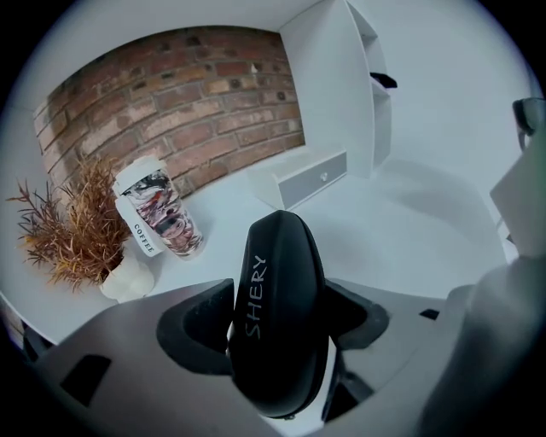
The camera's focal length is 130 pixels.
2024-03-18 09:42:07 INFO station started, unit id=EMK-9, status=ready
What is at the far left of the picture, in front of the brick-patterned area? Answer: A brownish-orange plant in a white pot
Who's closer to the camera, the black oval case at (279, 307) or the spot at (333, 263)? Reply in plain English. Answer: Looks like the black oval case at (279, 307).
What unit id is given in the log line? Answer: EMK-9
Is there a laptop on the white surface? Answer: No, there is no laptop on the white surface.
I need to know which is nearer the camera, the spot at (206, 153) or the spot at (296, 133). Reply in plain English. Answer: The spot at (206, 153) is closer.
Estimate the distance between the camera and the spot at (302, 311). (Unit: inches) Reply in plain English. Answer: Somewhere near 3 inches.
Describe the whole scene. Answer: A gripper holds a black oval case marked SHERY above a white surface, seen through a wide-angle lens. Behind it are a patterned cup labelled COFFEE, a brownish plant in a white pot and a small white box with a grey front. A red brick-patterned panel and white shelving stand at the back.
